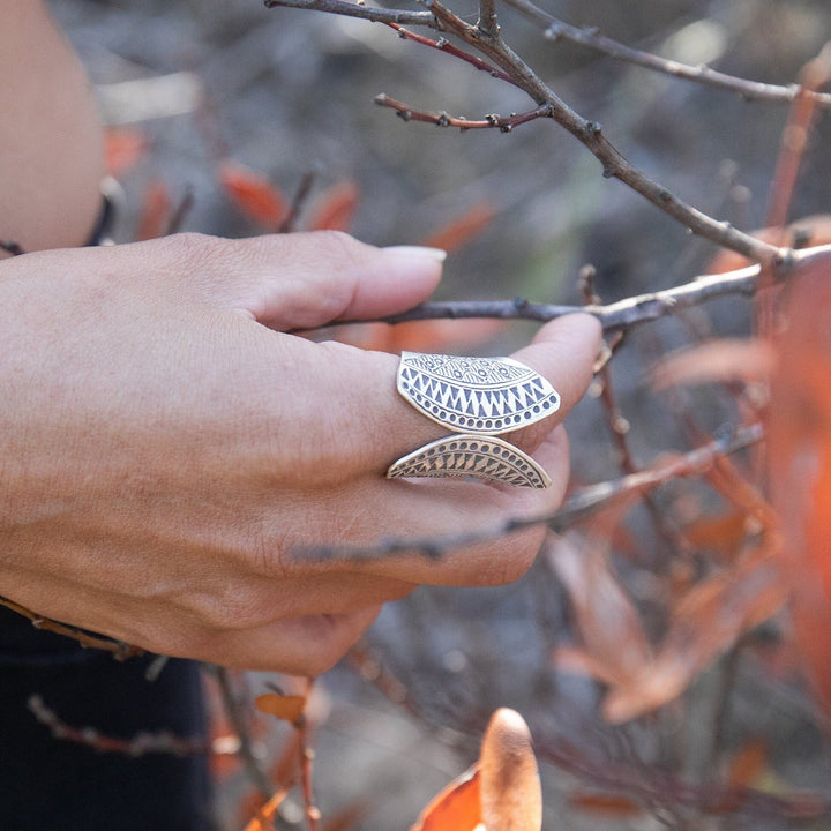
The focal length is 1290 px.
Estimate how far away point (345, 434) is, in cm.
23.7
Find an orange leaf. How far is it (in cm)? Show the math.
Location: (704, 633)
Edges: (609, 720), (778, 561)
Size in the image = sqrt((778 - 609)**2 + (720 - 561)**2) = 232 px
Physical size ~ 5.7 cm
Distance = focal length * physical size / size in the image = 1290 * 5.7 / 232 = 31.7 cm
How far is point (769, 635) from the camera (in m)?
0.388
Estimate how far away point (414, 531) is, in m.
0.246
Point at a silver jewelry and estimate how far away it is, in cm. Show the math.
Location: (471, 462)
Edges: (395, 462), (541, 468)
Size in the image = sqrt((541 - 395)**2 + (468 - 462)**2) = 146 px
Physical size ~ 2.8 cm
Distance = focal length * physical size / size in the image = 1290 * 2.8 / 146 = 24.7 cm
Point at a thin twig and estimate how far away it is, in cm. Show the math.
Location: (619, 308)
Edges: (342, 322), (830, 267)
Size in the image = sqrt((830 - 342)**2 + (322 - 267)**2) = 491 px
Physical size ~ 10.3 cm
Distance = focal length * physical size / size in the image = 1290 * 10.3 / 491 = 27.1 cm
